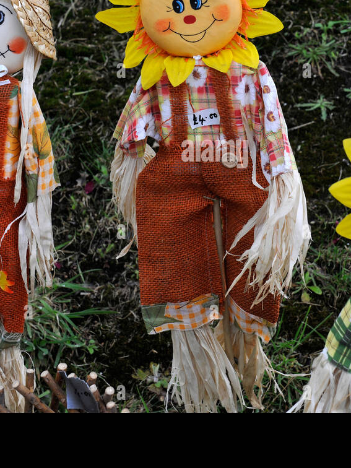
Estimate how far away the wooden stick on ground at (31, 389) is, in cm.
254.7
